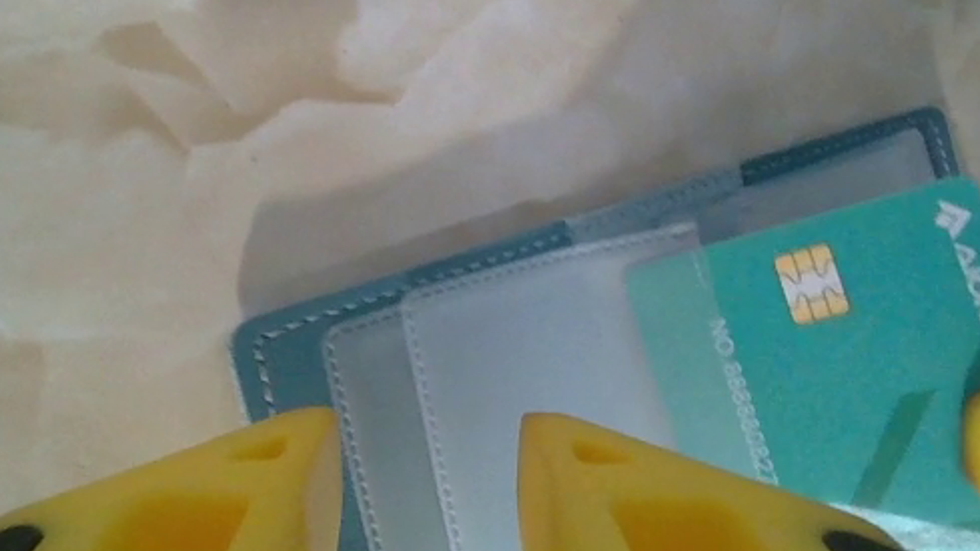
With respect to the gripper, is the teal credit card at (x=858, y=337) located on the left or on the right?
(A) right (B) left
A
Along the gripper's forward direction, how far do the fingertips have left to the teal credit card at (x=858, y=337)?
(A) 1.4 cm (B) 2.8 cm
B
